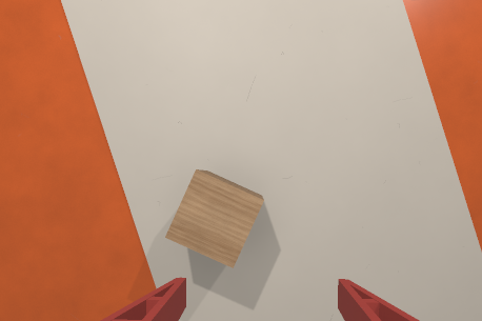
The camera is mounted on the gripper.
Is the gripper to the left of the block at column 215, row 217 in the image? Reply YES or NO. NO.
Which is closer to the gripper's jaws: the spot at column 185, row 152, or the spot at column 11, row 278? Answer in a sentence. I'd say the spot at column 185, row 152.
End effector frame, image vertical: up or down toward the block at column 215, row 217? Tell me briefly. Needs to go up.
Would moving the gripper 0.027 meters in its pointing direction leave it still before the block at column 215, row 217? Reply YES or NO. YES.
